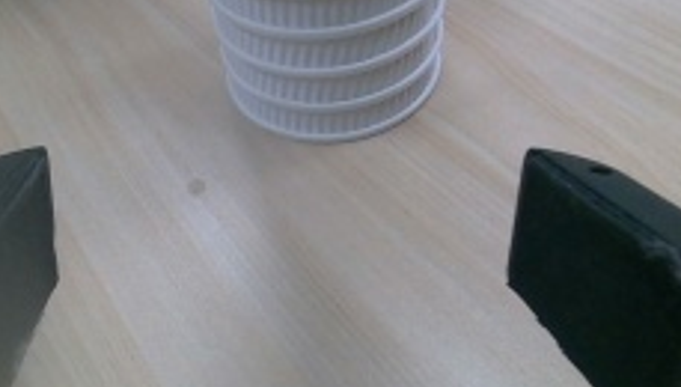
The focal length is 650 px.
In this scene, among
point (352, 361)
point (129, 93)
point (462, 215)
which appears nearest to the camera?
point (352, 361)

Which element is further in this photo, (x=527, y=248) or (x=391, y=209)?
(x=391, y=209)

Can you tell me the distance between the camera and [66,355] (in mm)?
175

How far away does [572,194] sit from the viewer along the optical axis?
0.091 meters

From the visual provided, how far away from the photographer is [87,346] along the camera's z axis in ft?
0.580

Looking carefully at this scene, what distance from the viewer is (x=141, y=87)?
0.799 feet

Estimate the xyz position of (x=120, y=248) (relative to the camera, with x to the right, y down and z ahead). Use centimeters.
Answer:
(-6.9, 1.8, 19.7)

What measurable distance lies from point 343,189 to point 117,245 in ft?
0.242

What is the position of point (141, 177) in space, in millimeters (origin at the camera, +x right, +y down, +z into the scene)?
(-68, -5, 214)

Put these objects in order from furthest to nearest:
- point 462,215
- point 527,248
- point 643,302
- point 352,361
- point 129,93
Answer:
point 129,93, point 462,215, point 352,361, point 527,248, point 643,302

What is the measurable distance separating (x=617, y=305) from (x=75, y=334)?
0.478ft

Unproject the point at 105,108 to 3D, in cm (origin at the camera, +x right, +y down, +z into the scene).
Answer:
(-9.0, -3.2, 23.7)

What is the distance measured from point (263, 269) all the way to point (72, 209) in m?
0.071

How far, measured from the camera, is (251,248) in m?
0.196

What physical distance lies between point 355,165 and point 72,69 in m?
0.129

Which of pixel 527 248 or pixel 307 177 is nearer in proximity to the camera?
pixel 527 248

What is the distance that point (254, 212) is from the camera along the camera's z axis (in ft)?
0.669

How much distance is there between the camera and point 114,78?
0.813ft

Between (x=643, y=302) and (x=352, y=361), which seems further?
(x=352, y=361)

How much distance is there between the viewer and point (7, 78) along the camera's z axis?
0.829 feet

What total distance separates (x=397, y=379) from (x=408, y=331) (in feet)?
0.044

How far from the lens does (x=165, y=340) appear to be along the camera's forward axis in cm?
17.8

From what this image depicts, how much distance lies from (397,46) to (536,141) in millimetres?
55
